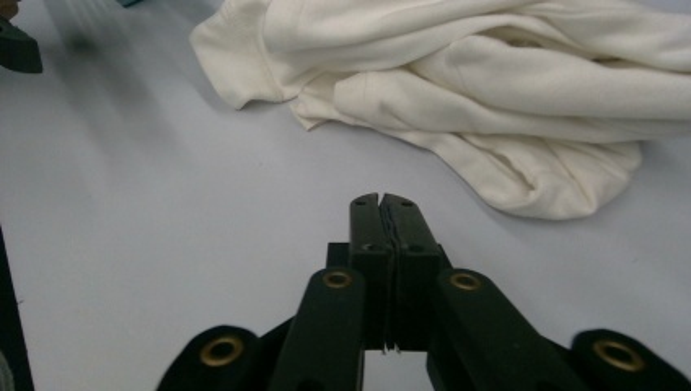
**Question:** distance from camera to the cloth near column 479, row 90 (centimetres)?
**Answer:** 14.5 centimetres

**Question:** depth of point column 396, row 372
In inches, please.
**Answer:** 5.4 inches

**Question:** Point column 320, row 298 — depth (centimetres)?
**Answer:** 6.5 centimetres

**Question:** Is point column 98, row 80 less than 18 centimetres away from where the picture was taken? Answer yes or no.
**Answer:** no

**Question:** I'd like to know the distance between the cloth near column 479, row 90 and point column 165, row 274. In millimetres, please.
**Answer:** 164 millimetres

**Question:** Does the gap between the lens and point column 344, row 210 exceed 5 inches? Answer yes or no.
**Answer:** yes

